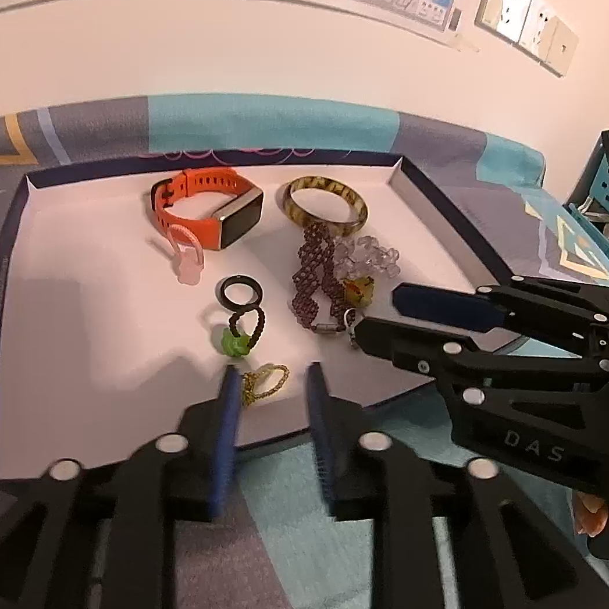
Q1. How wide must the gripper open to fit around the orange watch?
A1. 65 mm.

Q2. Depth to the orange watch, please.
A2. 200 mm.

